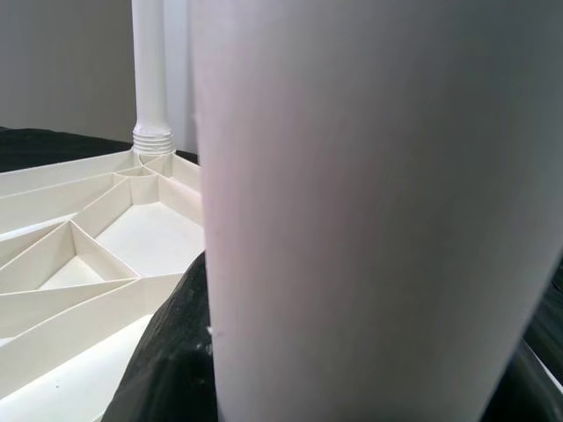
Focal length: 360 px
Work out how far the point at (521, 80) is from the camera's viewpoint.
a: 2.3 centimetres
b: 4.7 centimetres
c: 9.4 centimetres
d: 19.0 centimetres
b
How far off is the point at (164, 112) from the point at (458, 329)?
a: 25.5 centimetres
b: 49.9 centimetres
b
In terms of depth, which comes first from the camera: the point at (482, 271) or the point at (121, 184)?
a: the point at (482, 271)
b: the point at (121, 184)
a
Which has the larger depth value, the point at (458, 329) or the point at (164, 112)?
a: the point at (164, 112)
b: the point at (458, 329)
a
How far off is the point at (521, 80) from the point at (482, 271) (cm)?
2.8 centimetres
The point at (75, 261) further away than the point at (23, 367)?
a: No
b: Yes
b
